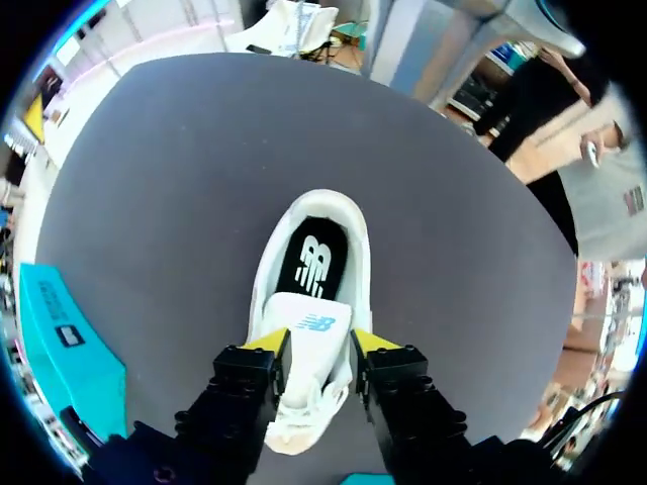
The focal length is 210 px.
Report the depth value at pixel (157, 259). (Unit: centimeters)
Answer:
Around 22.8 cm.
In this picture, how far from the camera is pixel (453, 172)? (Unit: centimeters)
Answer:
Around 28.3 cm.
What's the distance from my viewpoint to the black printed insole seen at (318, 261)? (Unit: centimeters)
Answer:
Around 20.4 cm.
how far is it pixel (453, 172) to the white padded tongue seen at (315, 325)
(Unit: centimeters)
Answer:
Around 31.3 cm.
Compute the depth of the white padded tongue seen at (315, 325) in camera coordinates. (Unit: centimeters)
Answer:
Around 14.5 cm.
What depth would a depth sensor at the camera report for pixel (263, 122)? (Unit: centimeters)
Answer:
Around 27.0 cm.
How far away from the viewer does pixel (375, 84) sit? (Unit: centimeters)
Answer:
Around 30.1 cm.
